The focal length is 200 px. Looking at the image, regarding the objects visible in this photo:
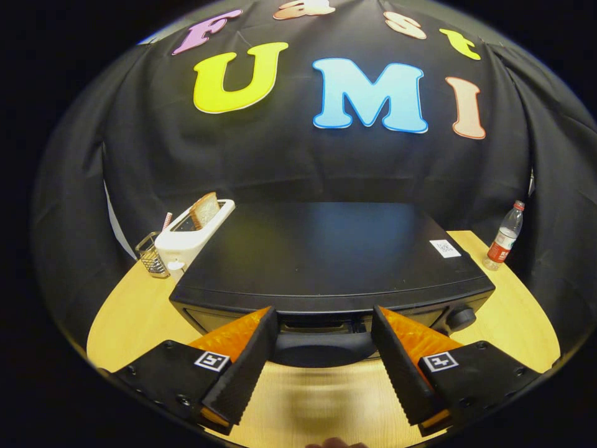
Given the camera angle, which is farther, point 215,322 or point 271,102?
point 271,102

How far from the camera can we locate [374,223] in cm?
25.1

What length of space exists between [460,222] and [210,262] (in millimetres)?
821

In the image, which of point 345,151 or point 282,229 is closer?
point 282,229

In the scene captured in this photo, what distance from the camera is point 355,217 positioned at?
0.270 meters

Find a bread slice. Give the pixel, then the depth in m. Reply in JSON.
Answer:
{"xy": [204, 210], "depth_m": 0.356}

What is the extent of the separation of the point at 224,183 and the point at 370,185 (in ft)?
1.427

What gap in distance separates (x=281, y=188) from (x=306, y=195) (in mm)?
77

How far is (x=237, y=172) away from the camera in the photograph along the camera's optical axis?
1.796ft

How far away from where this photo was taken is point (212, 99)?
1.439 ft

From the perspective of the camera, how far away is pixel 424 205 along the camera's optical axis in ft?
1.882

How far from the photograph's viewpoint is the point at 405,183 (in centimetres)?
54.4

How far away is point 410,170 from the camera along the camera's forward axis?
52.4 cm

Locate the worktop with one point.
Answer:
(504, 323)

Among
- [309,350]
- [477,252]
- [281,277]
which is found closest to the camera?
[309,350]

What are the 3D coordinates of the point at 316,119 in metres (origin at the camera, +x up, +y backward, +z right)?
(0.328, -0.475, 0.036)

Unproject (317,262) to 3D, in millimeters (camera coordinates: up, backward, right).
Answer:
(-41, -186, 17)

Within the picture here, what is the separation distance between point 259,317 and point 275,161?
49.6cm

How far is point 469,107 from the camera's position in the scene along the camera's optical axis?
379 mm
